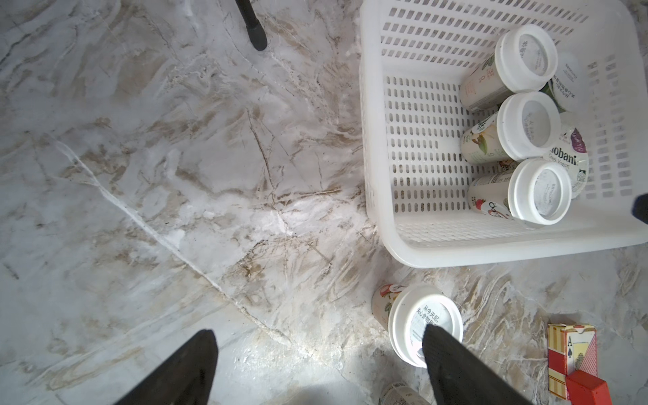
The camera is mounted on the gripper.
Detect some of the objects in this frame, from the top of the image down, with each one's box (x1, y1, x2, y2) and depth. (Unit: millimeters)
white lidded cup: [459, 24, 558, 112]; 254 mm
yogurt cup: [540, 52, 588, 113]; 273 mm
white lidded cup: [460, 92, 561, 164]; 254 mm
yogurt cup: [500, 111, 589, 199]; 286 mm
white lidded cup: [468, 158, 572, 228]; 233 mm
white lidded cup: [372, 284, 463, 368]; 205 mm
playing card box: [547, 324, 598, 399]; 322 mm

